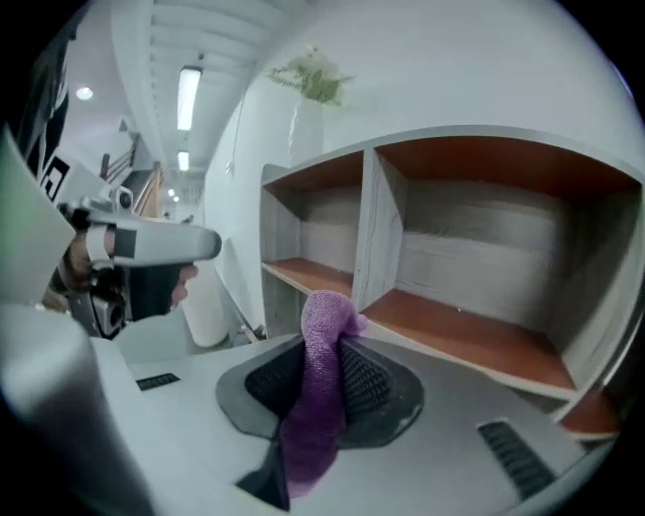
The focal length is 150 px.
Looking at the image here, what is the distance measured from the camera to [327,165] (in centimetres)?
21.3

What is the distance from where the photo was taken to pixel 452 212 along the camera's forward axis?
196mm

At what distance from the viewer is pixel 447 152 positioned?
11.4cm

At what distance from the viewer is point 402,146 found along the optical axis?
129 mm

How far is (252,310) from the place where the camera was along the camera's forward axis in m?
0.95

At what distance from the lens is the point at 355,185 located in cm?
31.1

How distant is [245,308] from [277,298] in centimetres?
84.8

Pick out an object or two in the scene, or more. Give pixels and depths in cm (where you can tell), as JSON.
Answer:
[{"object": "red-brown board", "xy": [454, 334], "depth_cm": 14.1}, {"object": "cloth", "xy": [319, 403]}]

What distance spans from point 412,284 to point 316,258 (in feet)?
0.83

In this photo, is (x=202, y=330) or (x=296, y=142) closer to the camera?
(x=296, y=142)

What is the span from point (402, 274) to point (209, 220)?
3.08m

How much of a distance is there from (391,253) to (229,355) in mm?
240

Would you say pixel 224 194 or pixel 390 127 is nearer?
pixel 390 127

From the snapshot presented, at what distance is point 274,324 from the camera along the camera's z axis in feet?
1.52

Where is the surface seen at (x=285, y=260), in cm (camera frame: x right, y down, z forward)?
(-11.1, 0.7, 43.4)

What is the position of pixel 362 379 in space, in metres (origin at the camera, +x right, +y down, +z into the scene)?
(0.021, 0.067, 0.070)

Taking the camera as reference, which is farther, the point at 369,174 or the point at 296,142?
the point at 296,142

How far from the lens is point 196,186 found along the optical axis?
3.35m
